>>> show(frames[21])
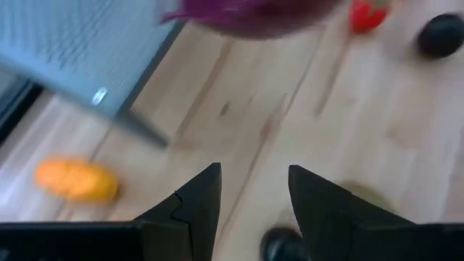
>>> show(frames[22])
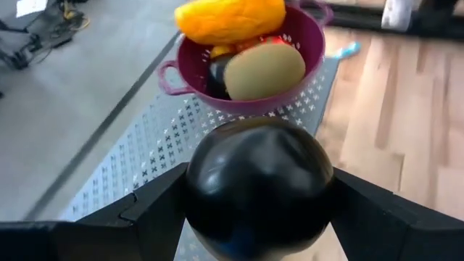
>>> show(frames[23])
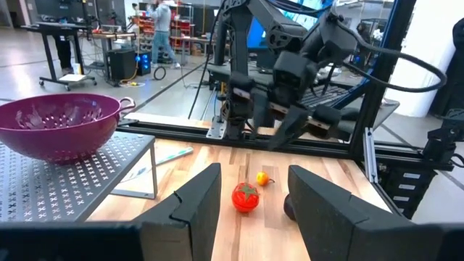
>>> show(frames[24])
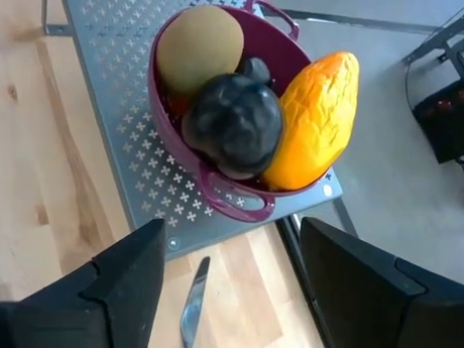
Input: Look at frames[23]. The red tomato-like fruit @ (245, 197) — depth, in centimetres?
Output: 43.8 cm
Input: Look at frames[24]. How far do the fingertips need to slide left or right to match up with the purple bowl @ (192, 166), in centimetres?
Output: left by 2.2 cm
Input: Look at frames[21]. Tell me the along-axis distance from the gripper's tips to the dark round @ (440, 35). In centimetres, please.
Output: 24.1 cm
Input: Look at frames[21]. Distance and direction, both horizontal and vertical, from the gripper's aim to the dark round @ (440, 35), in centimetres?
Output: right by 26.5 cm, up by 7.2 cm
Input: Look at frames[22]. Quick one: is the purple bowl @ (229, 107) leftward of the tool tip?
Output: yes
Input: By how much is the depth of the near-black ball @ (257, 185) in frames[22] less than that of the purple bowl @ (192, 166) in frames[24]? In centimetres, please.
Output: 12.3 cm
